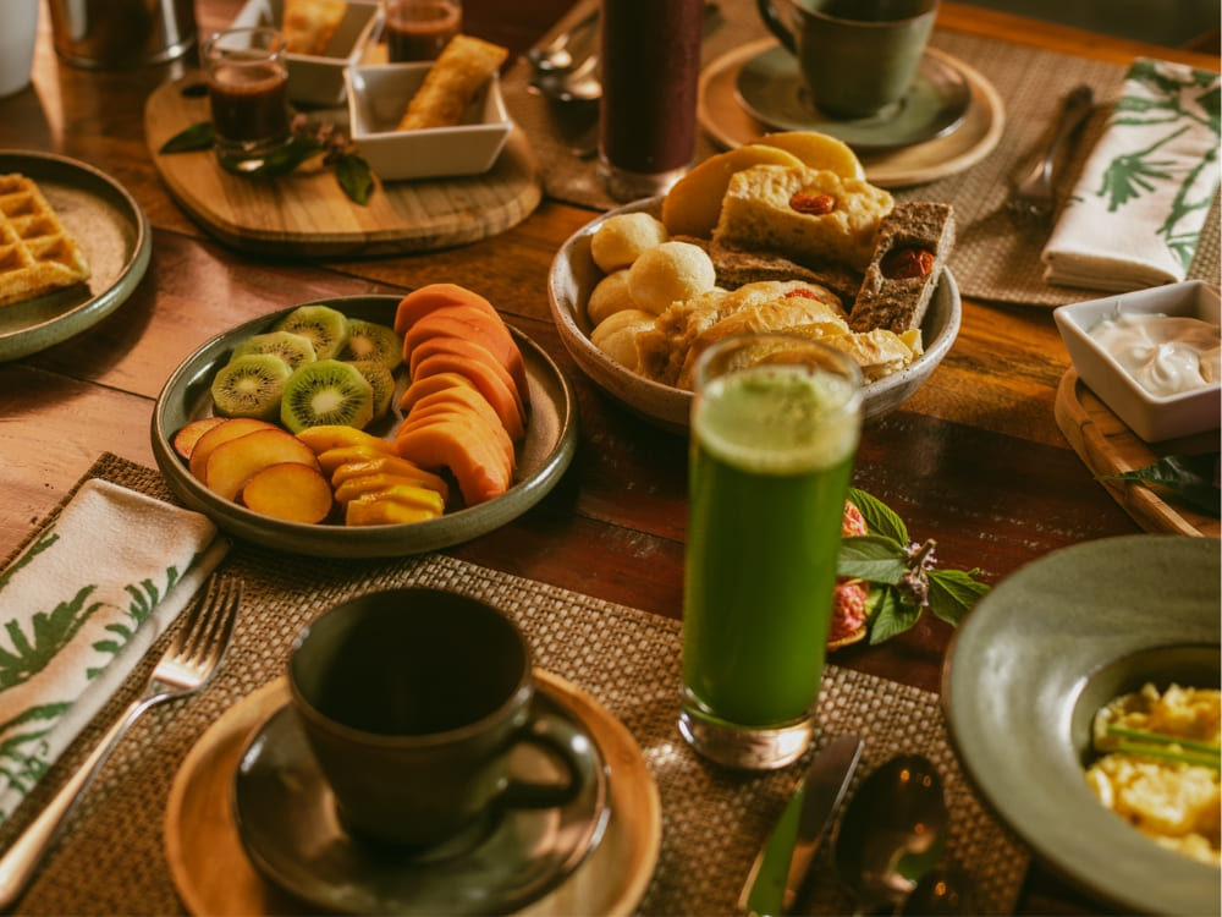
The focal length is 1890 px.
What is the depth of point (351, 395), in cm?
90.9
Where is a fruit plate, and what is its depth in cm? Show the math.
Pixel: (390, 538)
Endpoints: (155, 443), (570, 461)
Size in the image = sqrt((570 - 155)^2 + (461 - 443)^2) = 415 px
Physical size ≈ 19.0 cm
Distance = focal length * physical size / size in the image = 1890 * 19.0 / 415 = 86.5 cm
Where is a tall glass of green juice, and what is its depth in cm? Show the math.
Pixel: (764, 543)
Endpoints: (742, 767), (782, 338)
Size in the image = sqrt((782 - 742)^2 + (767 - 338)^2) = 431 px
Physical size ≈ 16.1 cm
Distance = focal length * physical size / size in the image = 1890 * 16.1 / 431 = 70.6 cm
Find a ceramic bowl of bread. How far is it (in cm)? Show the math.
Pixel: (758, 274)
Endpoints: (549, 296), (948, 252)
Size in the image = sqrt((948 - 549)^2 + (296 - 252)^2) = 401 px
Physical size ≈ 20.1 cm
Distance = focal length * physical size / size in the image = 1890 * 20.1 / 401 = 94.7 cm
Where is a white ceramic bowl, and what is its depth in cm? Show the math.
Pixel: (680, 402)
Endpoints: (555, 318), (940, 362)
Size in the image = sqrt((940 - 555)^2 + (362 - 318)^2) = 388 px
Physical size ≈ 18.6 cm
Distance = focal length * physical size / size in the image = 1890 * 18.6 / 388 = 90.6 cm
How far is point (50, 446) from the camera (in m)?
0.908
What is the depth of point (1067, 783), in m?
0.696
